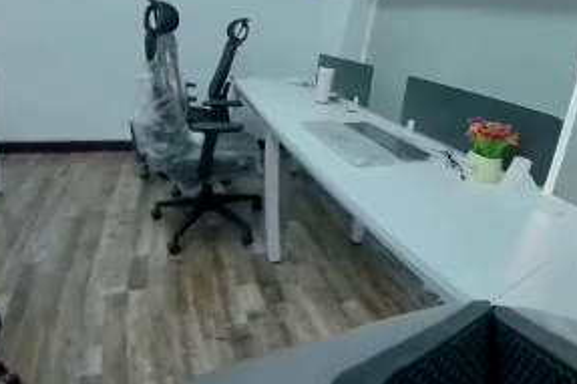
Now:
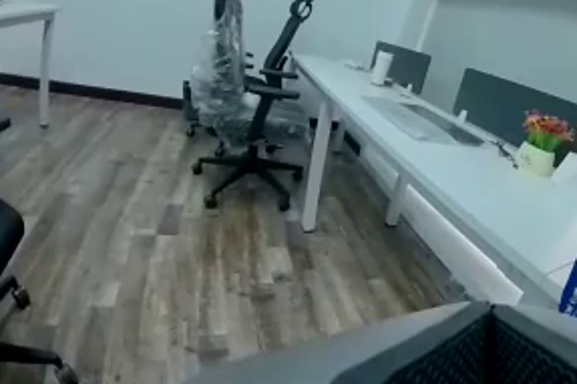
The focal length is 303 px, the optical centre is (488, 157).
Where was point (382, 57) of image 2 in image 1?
[324, 73]
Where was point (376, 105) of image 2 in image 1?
[318, 131]
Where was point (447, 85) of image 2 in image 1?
[393, 93]
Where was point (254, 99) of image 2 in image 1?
[199, 137]
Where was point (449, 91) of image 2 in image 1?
[395, 100]
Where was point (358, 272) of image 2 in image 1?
[331, 297]
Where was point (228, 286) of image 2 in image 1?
[205, 333]
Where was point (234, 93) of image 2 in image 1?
[178, 134]
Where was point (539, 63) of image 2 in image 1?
[483, 62]
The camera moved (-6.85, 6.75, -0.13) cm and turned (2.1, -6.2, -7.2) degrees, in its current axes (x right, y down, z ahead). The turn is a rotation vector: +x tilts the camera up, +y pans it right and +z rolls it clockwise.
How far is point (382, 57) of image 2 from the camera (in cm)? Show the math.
Match in image 1: (324, 73)
Lens distortion: too large to triangulate
Depth by eye ≈ 158.2 cm
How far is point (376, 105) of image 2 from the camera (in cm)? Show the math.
Match in image 1: (318, 131)
Lens distortion: too large to triangulate
Depth by eye ≈ 102.3 cm
